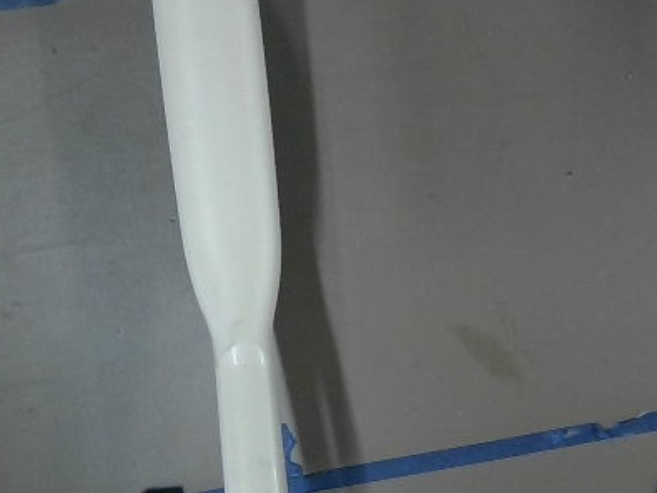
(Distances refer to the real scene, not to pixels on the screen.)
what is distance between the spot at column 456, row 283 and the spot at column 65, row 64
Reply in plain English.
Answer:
Roughly 20.0 centimetres.
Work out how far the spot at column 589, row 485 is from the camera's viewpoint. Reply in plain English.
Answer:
Depth: 38.6 centimetres.
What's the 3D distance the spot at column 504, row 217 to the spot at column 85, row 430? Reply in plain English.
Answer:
About 21.7 centimetres, straight-line.
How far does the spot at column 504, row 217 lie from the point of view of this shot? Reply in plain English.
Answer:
It's about 36.0 centimetres away.
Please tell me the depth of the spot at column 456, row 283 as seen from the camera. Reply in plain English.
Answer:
It's about 36.4 centimetres away.
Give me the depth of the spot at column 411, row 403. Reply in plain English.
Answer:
Estimated at 37.2 centimetres.
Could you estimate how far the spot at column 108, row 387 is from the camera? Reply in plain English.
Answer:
About 36.0 centimetres from the camera.
